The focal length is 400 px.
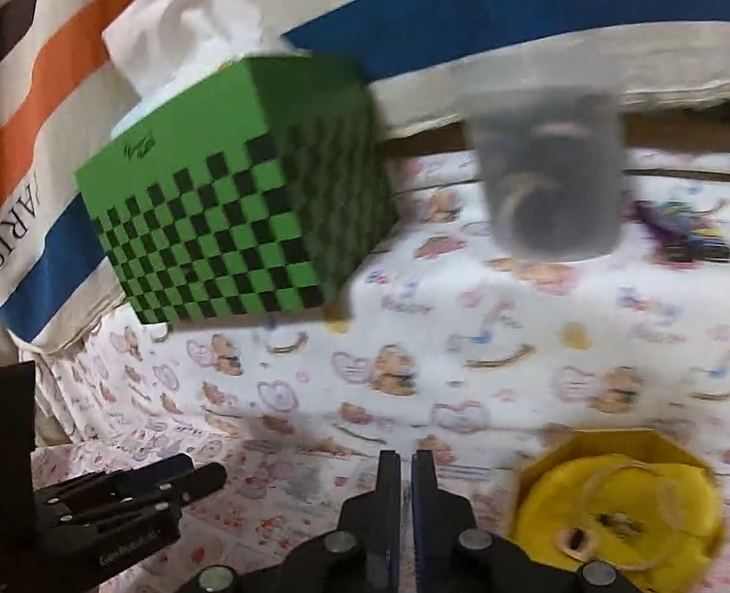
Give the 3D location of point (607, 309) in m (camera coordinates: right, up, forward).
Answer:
(0.110, -0.003, 0.160)

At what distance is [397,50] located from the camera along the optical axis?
23.4 cm

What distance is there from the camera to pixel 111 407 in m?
0.41

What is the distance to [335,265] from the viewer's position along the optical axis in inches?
8.33

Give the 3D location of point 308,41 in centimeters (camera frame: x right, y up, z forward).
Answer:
(-4.4, 18.5, 24.5)

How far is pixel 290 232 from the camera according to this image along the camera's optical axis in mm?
187

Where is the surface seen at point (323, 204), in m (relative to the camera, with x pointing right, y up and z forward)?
(-0.022, 0.048, 0.204)

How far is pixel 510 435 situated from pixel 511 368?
0.165 ft

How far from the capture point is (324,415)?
0.27 metres

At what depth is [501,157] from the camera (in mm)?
178

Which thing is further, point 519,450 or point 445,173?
point 445,173

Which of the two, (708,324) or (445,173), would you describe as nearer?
(708,324)

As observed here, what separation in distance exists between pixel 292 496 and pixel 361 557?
219 mm

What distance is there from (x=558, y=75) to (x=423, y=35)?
4.74 inches

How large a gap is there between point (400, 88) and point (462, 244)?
0.398ft

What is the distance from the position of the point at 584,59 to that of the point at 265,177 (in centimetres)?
15.3

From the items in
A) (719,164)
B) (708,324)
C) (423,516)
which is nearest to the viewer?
(423,516)

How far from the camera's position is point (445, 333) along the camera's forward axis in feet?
0.68

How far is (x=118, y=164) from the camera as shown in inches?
7.91

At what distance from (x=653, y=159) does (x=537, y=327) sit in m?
0.16

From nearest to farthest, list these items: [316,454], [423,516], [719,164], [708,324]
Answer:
[423,516] < [708,324] < [719,164] < [316,454]

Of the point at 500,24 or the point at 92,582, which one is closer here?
the point at 92,582

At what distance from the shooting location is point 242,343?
26.8cm
